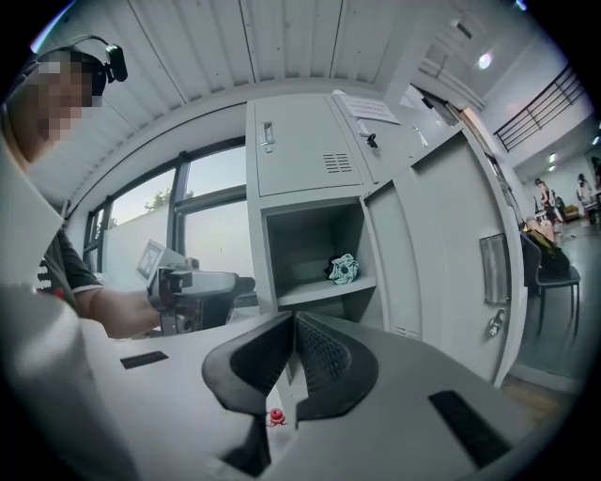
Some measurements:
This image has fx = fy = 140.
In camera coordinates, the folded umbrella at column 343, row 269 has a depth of 15 in.
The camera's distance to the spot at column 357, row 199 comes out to 13 in.
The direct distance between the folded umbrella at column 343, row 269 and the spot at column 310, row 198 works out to 8 in.
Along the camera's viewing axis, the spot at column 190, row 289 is 6 in out.
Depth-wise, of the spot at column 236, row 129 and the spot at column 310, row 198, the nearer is the spot at column 310, row 198.
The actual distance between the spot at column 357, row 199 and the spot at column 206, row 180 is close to 57 in.
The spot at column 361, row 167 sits 13 in from the camera.
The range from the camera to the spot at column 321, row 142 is 14 in.
